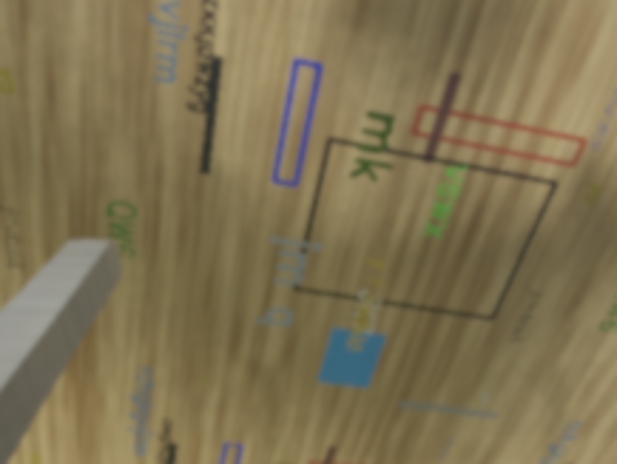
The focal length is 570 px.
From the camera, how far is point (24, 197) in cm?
19.0

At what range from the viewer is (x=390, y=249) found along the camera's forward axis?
0.193 meters

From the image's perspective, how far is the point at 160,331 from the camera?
0.224 meters

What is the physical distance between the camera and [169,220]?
0.629 feet

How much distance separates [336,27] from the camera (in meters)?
0.146

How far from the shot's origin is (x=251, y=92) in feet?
0.527
